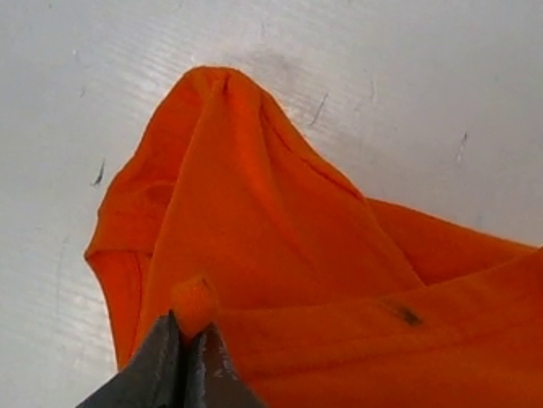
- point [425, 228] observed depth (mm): 282
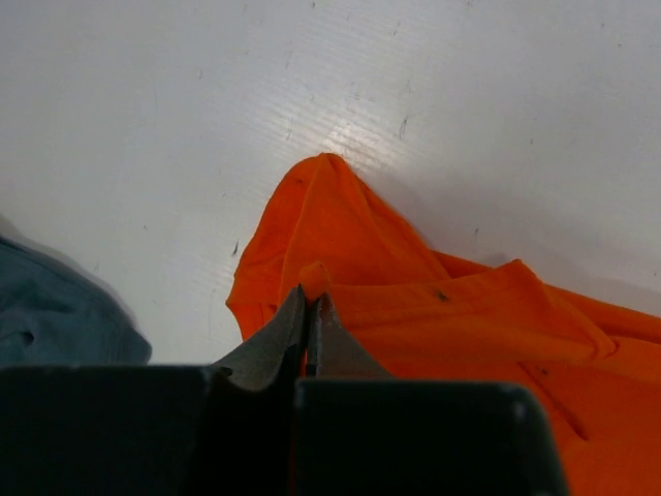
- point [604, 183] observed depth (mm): 254
